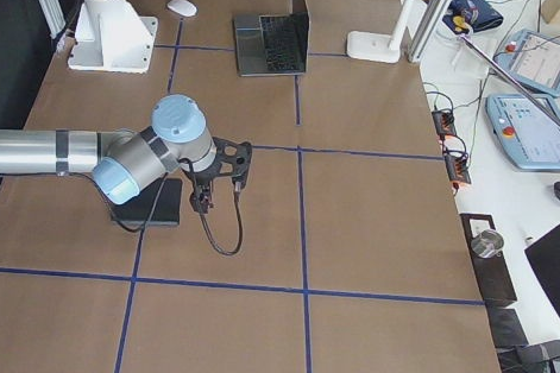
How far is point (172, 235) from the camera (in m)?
1.088
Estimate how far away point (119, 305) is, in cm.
98.8
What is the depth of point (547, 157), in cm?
132.3
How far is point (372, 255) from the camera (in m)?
1.058
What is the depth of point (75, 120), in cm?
130.3
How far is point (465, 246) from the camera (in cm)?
107.8
